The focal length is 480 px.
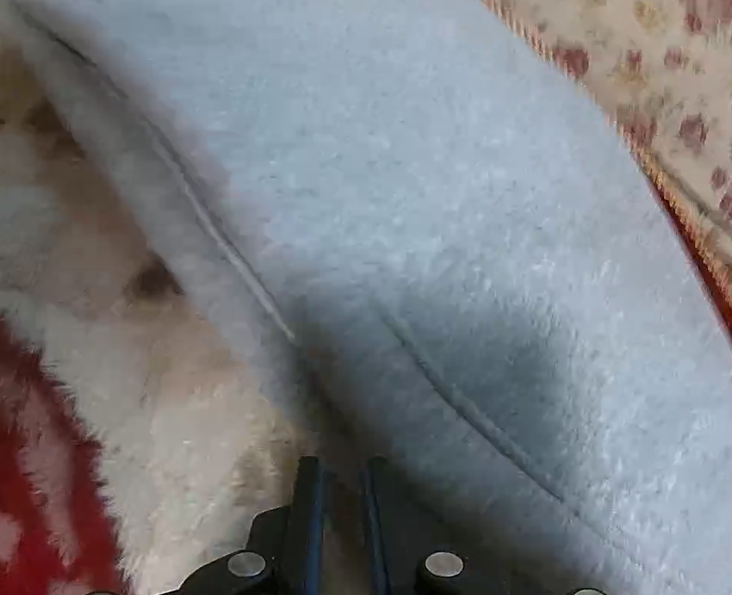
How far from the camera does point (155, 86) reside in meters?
0.123

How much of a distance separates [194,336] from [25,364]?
0.212ft

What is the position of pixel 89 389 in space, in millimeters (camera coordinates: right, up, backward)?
(-94, -30, -141)

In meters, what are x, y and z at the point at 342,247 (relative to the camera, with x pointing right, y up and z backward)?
(-0.006, 0.013, -0.119)

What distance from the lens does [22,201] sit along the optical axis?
0.510 ft

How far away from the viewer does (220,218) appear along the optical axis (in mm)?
125

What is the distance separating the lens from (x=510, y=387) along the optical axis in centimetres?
11.2

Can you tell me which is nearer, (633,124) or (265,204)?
(265,204)

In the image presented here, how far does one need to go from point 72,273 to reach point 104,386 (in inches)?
1.80

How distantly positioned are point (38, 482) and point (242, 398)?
0.079 meters

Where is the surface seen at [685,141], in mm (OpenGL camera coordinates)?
(260, 133, -308)

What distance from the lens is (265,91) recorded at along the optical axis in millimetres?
123

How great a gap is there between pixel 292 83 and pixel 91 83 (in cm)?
7.1

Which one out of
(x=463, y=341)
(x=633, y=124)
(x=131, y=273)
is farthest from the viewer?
(x=633, y=124)

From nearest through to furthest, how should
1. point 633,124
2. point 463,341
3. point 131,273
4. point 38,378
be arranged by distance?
point 463,341, point 38,378, point 131,273, point 633,124

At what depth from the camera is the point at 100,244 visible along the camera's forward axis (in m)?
0.161

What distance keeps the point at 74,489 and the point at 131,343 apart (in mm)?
55

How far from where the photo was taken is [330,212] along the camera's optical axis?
0.120 m

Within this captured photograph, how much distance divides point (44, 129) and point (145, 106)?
90 millimetres

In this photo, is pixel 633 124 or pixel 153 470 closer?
pixel 153 470

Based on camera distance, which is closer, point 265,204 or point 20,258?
point 265,204

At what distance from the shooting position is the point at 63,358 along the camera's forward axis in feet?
0.463

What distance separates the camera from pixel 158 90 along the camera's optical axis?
0.123m
